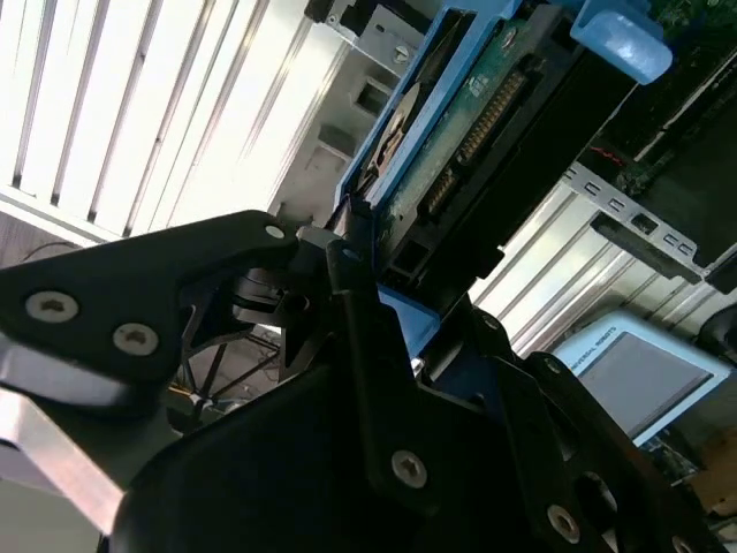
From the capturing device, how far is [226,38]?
16.17 inches

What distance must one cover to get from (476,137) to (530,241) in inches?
17.23

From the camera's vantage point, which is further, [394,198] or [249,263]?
[394,198]

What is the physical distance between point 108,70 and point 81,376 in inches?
18.36

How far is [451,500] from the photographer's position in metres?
0.069

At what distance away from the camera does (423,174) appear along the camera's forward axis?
0.131 meters

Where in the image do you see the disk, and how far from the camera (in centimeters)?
(461, 126), 12.0 centimeters

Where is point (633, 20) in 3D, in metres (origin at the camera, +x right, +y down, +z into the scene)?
(0.052, -0.050, 0.088)

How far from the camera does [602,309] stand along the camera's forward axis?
564 mm

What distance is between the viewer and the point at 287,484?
62mm

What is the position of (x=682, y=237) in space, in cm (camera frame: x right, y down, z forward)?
(24.6, -2.8, 35.2)

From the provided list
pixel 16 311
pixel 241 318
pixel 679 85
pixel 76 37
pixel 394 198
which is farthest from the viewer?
pixel 76 37

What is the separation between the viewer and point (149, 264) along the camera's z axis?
0.082m

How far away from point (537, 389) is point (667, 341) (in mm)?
573

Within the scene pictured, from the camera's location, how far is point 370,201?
16.3 centimetres

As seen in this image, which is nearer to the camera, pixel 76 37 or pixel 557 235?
pixel 76 37

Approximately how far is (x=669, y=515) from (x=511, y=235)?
2.63 inches

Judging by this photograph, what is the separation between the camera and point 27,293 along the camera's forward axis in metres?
0.065
